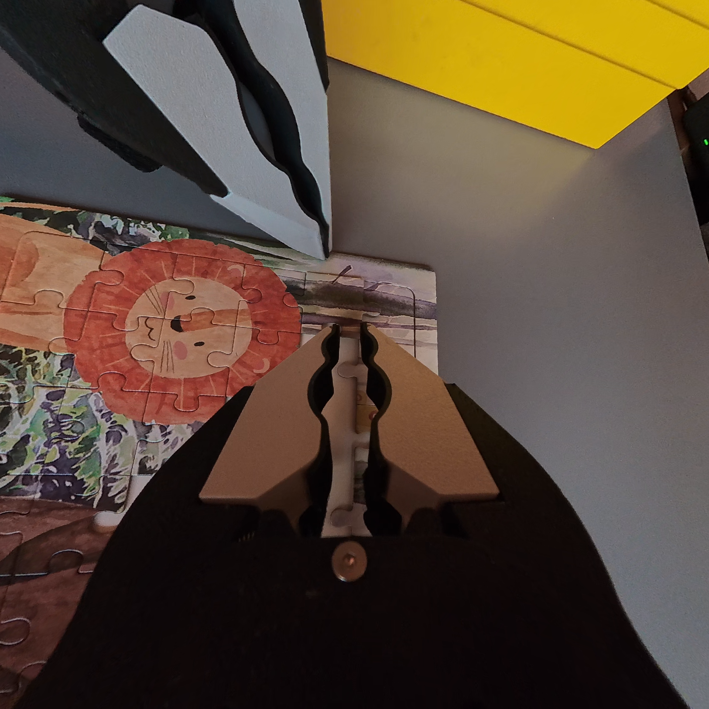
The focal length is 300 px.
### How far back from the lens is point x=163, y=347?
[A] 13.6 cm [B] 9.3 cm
[A]

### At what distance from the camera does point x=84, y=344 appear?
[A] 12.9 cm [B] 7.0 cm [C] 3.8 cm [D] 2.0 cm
[A]

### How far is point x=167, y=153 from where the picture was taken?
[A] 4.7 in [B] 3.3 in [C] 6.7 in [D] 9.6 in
[B]

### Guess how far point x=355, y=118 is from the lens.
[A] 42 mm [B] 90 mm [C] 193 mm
[C]

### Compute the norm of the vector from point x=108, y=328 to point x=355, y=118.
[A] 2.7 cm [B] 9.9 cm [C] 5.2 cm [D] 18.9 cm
[D]

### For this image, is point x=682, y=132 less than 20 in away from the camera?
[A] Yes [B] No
[A]

